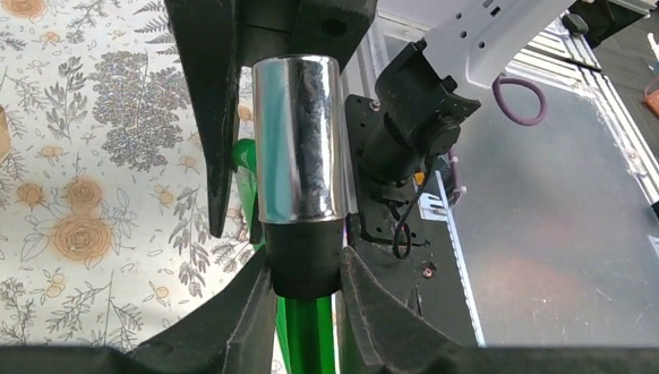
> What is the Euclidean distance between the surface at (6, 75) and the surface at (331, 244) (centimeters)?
about 44.9 centimetres
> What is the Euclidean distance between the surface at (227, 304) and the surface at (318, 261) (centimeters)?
about 2.7 centimetres
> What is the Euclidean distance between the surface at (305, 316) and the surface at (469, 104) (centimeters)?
about 35.3 centimetres
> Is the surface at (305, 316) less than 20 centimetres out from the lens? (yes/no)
yes
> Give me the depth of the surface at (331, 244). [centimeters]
about 11.6 centimetres
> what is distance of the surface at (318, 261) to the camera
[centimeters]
about 11.5 centimetres
